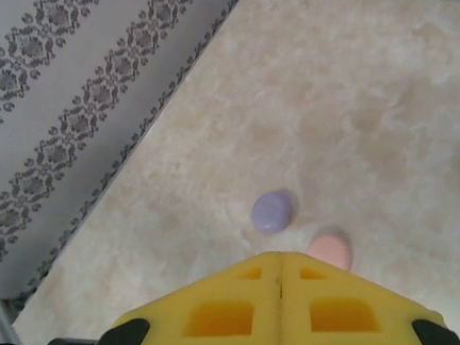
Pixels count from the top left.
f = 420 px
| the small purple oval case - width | 5.0 cm. |
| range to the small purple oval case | 49.9 cm. |
